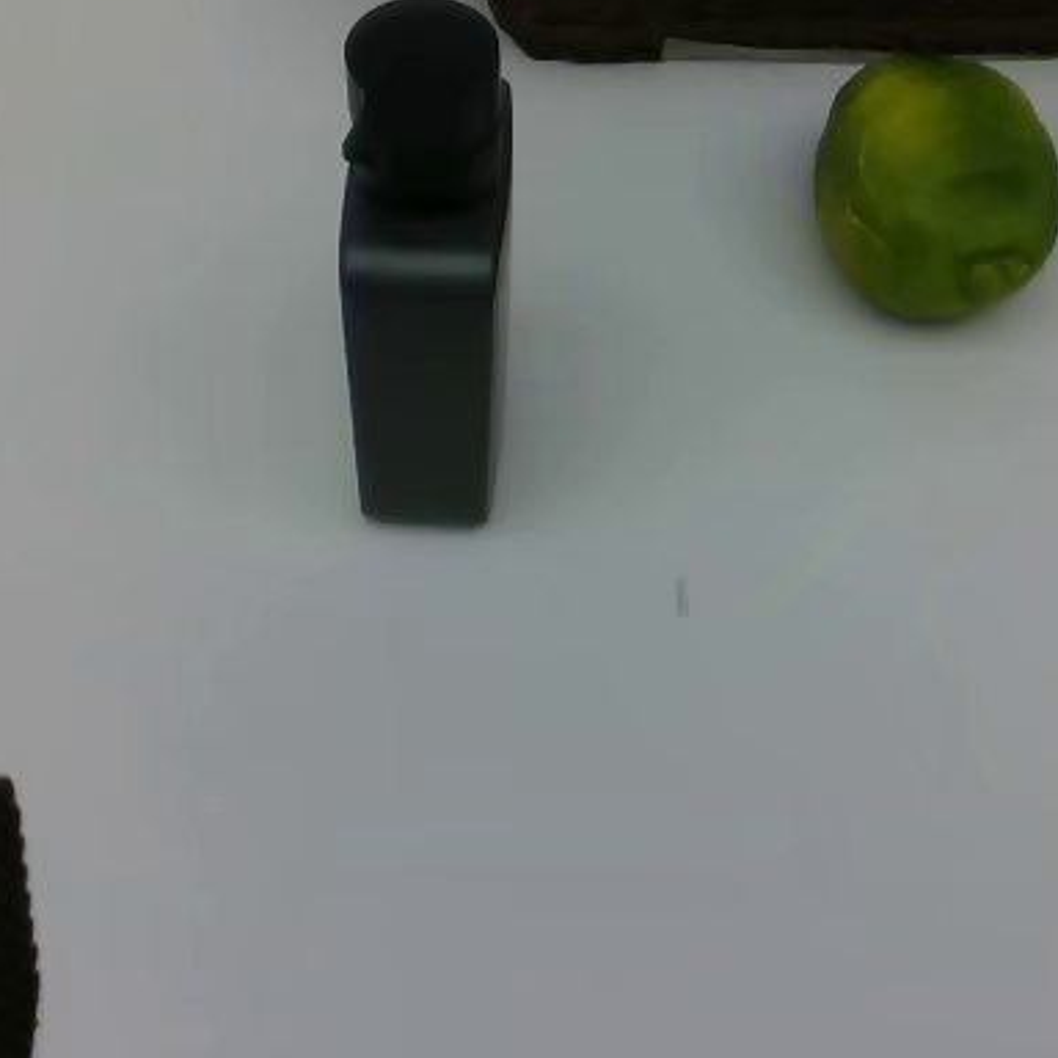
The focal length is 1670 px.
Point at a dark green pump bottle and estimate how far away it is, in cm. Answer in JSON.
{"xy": [428, 298], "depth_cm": 35.1}
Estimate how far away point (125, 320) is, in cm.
47.2
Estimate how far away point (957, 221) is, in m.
0.444
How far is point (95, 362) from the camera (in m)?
0.463
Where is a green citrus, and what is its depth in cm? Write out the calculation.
Location: (940, 185)
Edge pixels: (936, 59), (936, 323)
Size in the image = 323 - 59 = 264 px
True size ≈ 7.3 cm
Depth = focal length · true size / size in the image = 1670 · 7.3 / 264 = 46.2 cm
